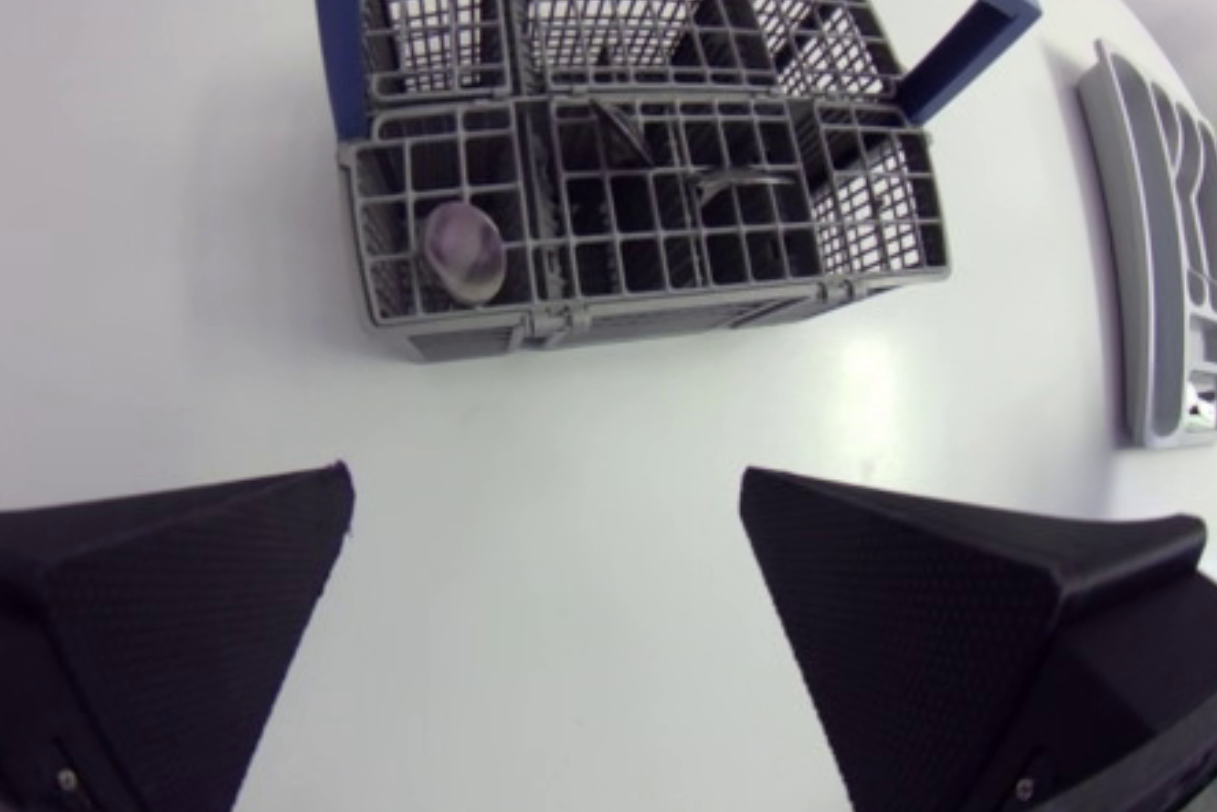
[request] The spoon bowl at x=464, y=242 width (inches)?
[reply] 1.1 in
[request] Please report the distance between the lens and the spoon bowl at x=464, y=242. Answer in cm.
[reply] 16.3 cm
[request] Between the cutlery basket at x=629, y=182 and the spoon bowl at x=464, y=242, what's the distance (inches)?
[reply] 2.6 in
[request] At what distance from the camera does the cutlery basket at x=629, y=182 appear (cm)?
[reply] 19.8 cm
